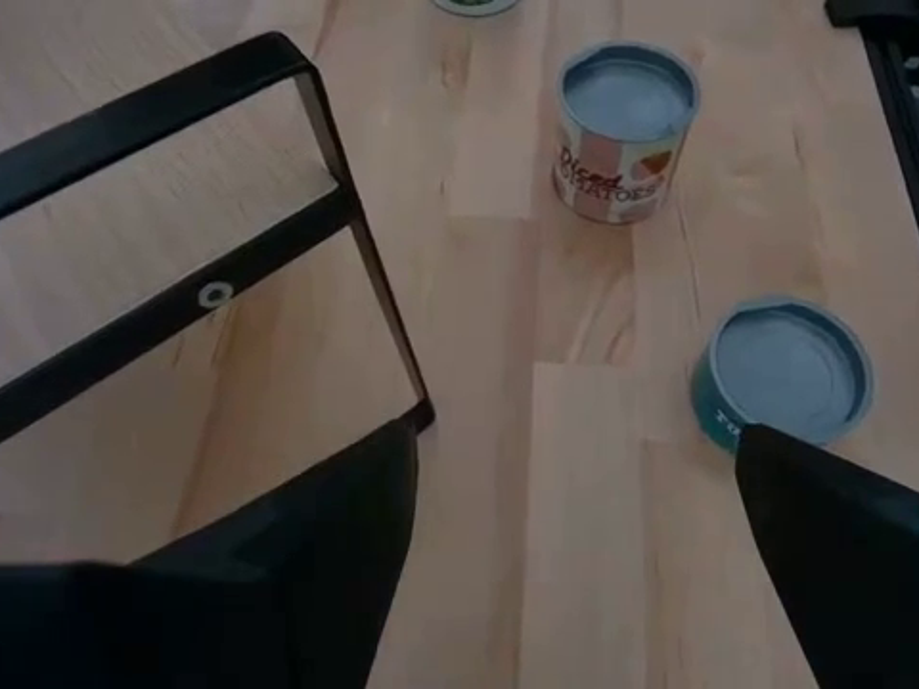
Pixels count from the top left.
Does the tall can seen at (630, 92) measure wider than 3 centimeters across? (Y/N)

Y.

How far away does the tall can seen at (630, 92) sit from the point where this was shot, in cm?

28.2

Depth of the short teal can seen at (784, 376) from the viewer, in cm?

24.7

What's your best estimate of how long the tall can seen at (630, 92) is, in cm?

8.4

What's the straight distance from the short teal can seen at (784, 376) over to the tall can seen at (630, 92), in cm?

14.4

